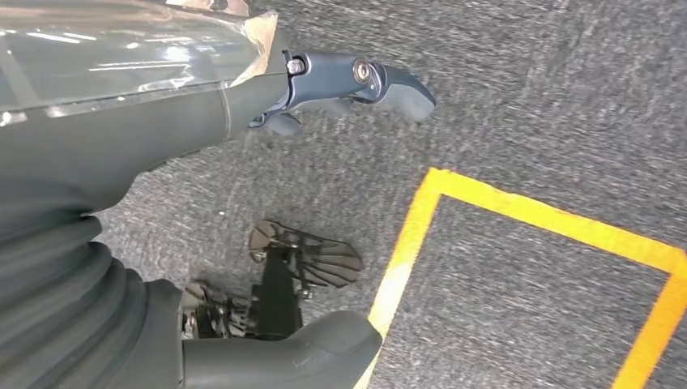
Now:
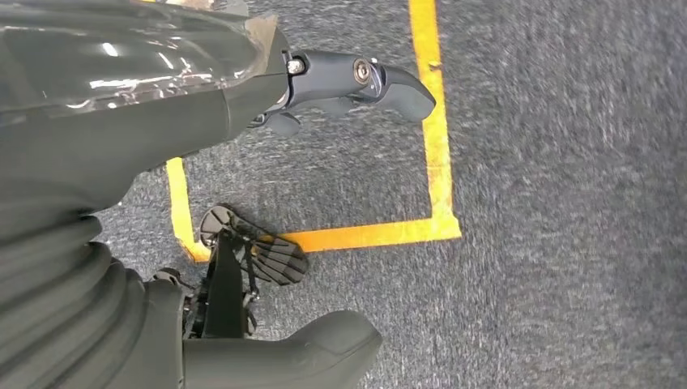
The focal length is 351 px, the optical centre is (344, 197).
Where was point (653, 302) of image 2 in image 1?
out of view
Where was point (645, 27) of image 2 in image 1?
out of view
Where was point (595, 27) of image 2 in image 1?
out of view
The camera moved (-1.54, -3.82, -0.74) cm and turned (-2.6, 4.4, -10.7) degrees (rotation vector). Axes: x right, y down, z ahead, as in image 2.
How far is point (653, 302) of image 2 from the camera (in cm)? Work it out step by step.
Match in image 1: out of view, so can't triangulate
Depth ≈ 42.2 cm
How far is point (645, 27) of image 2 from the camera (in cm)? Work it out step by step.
Match in image 1: out of view, so can't triangulate
Depth ≈ 36.0 cm
